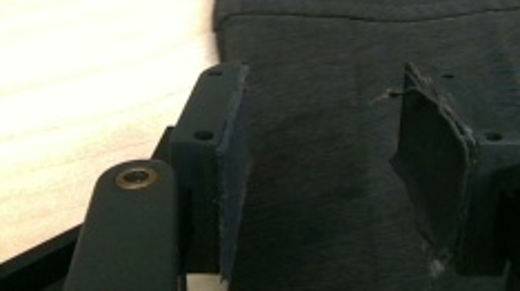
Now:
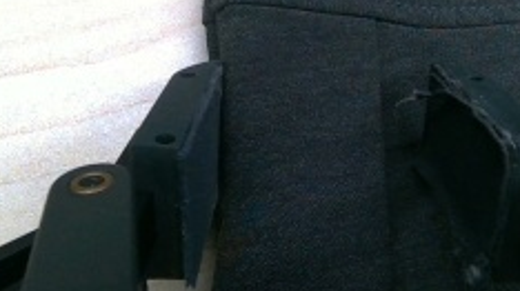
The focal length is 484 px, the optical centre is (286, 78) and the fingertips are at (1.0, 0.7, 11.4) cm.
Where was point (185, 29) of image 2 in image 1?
[199, 36]
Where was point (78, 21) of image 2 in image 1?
[114, 33]
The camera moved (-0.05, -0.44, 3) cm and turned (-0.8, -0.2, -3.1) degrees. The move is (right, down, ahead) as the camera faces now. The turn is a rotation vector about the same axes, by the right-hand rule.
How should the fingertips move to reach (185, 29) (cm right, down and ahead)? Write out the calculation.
In image 1: (199, 36)
Lens distortion: small
With the camera's turn undone = (199, 36) rotated by (0.8, 0.2, 3.1) degrees = (203, 25)
Disparity in x = 203 - 185 = 18 px
Pixels from centre = 203 - 286 = -83 px
Depth = (focal length · move right - pixels from centre · move ahead) / disparity = (484 · (-0.05) - (-83) · 3) / 18 = (-24.2 - (-249)) / 18 = 224.8 / 18 = 12.5 cm
Right of the camera = (x - centre x) · depth / focal length = (185 - 286) · 12.5 / 484 = -2.6 cm
Down from the camera = (y - centre y) · depth / focal length = (29 - 78) · 12.5 / 484 = -1.3 cm
Offset = (right, down, depth) - fingertips = (-2.6, -1.3, 12.5) - (1.0, 0.7, 11.4) = (-3.6, -2.0, 1.1) cm
Between the fingers? no
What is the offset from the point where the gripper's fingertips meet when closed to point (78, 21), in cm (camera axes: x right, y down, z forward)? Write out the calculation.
In image 1: (114, 33)
Lens distortion: small
With the camera's turn undone = (114, 33) rotated by (0.8, 0.2, 3.1) degrees = (119, 17)
Disparity in x = 119 - 78 = 41 px
Pixels from centre = 119 - 286 = -167 px
Depth = (focal length · move right - pixels from centre · move ahead) / disparity = (484 · (-0.05) - (-167) · 3) / 41 = (-24.2 - (-501)) / 41 = 476.8 / 41 = 11.6 cm
Right of the camera = (x - centre x) · depth / focal length = (78 - 286) · 11.6 / 484 = -5.0 cm
Down from the camera = (y - centre y) · depth / focal length = (21 - 78) · 11.6 / 484 = -1.4 cm
Offset = (right, down, depth) - fingertips = (-5.0, -1.4, 11.6) - (1.0, 0.7, 11.4) = (-6.0, -2.1, 0.2) cm
Between the fingers? no
